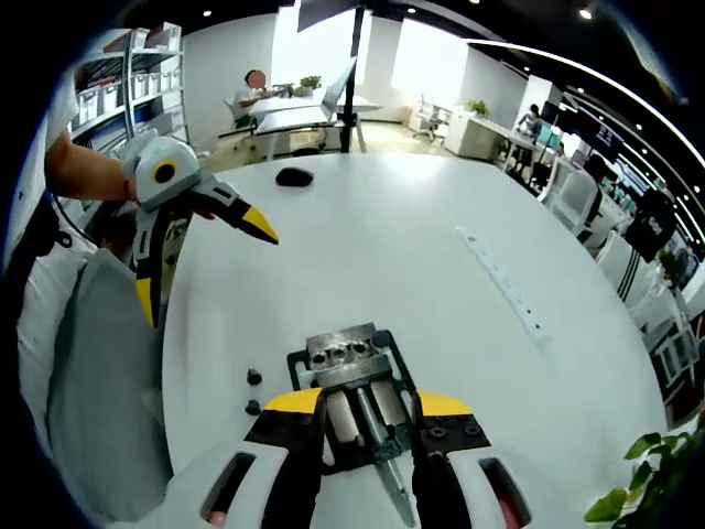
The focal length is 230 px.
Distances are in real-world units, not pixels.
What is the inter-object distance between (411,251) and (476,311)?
0.16 meters

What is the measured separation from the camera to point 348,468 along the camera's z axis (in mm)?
181

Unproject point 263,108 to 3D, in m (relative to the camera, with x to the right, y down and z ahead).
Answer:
(-0.885, -1.548, 1.527)

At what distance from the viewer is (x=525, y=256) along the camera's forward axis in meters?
0.47

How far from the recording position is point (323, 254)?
39.0cm

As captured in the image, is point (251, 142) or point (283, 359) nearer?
point (283, 359)

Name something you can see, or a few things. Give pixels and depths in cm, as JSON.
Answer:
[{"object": "vise", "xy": [353, 368], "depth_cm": 22.8}]

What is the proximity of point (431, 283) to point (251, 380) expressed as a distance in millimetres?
302

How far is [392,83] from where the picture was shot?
3261mm

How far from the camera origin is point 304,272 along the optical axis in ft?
1.18

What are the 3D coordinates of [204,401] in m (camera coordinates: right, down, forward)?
(-0.196, 0.148, 0.212)

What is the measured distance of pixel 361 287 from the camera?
1.162 feet

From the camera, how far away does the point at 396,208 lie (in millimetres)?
506

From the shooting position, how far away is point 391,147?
9.792 ft

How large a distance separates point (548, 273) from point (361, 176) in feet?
1.80

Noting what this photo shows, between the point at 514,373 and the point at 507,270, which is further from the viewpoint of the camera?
the point at 507,270

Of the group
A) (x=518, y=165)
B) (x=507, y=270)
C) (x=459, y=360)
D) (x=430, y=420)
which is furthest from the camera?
(x=518, y=165)

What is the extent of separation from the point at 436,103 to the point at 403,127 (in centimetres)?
92.5
